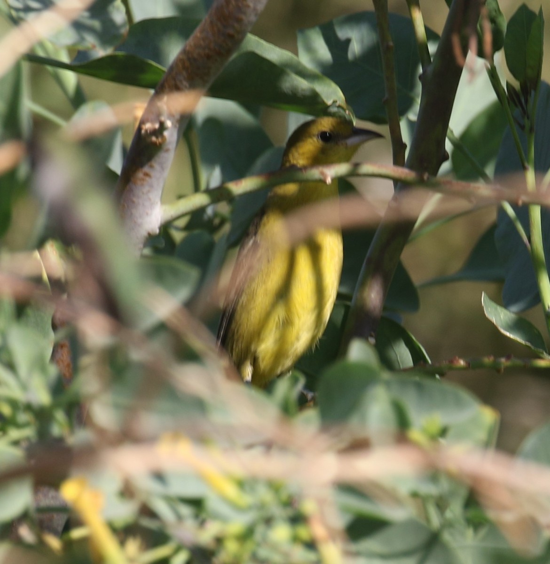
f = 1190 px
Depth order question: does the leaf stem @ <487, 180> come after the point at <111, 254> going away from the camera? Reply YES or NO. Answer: YES
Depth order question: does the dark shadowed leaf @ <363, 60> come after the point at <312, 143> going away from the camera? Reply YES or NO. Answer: NO
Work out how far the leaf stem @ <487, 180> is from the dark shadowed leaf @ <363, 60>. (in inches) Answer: Around 3.1 inches.
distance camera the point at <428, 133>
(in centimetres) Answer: Close to 41.6 centimetres.
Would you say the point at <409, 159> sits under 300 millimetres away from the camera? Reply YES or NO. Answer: NO
